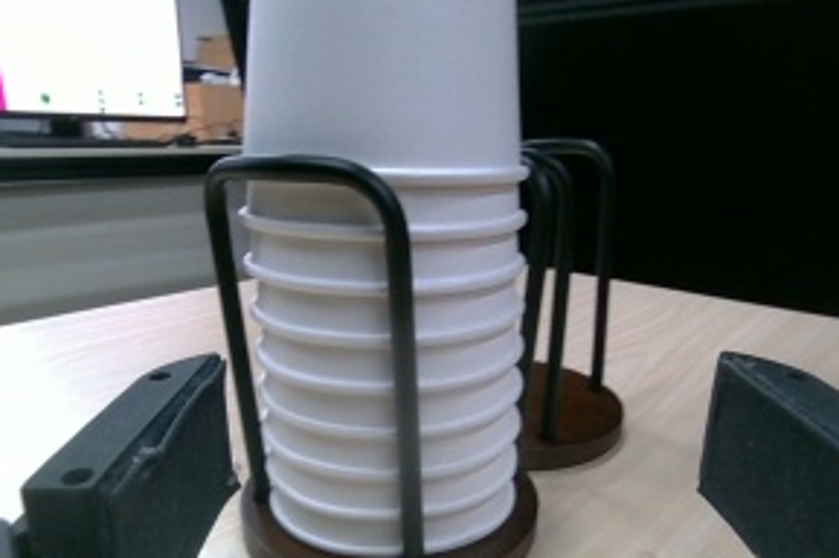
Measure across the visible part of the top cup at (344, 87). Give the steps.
True size ~ 7.2 cm
Edge pixels: (248, 87), (515, 87)
Size in the image = 515 - 248 = 267 px
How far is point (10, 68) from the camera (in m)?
1.384
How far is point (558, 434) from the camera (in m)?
0.275
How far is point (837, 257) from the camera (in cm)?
67.2
